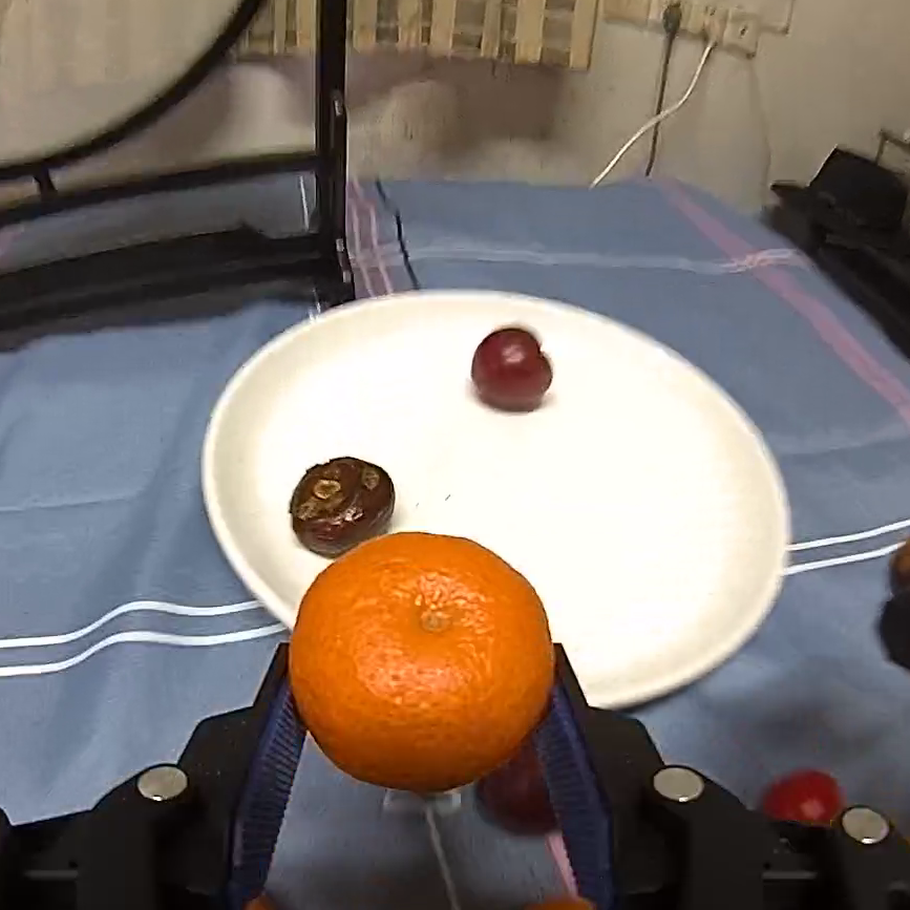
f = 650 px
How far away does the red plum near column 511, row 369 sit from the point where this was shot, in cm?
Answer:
30.9 cm
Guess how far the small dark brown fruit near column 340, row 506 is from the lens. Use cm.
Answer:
24.4 cm
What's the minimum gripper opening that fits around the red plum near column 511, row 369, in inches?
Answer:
1.6 in
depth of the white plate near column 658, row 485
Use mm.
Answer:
298 mm
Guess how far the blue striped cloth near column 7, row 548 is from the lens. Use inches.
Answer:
9.9 in
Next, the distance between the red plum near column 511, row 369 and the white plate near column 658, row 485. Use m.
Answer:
0.091 m
